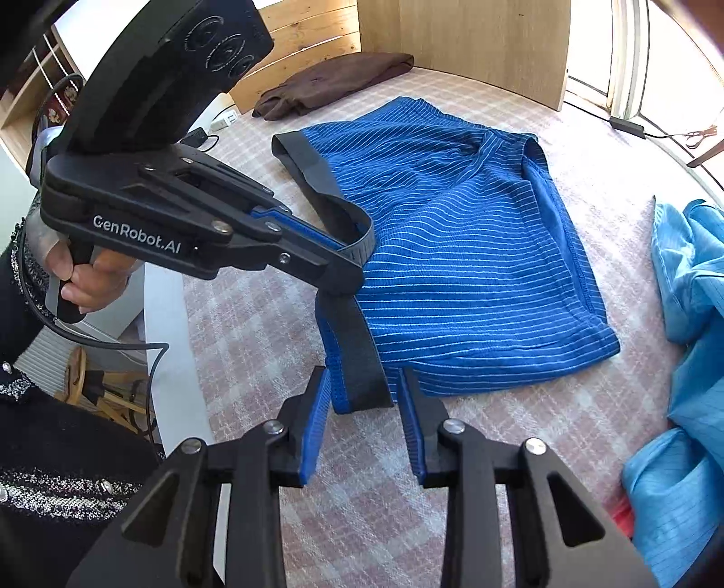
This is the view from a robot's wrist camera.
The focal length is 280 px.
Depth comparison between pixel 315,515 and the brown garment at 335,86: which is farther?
brown garment at 335,86

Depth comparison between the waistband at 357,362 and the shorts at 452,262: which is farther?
shorts

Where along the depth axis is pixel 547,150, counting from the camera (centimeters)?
22.9

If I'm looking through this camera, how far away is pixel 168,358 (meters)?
0.226

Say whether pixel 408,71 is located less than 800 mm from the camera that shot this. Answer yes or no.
yes

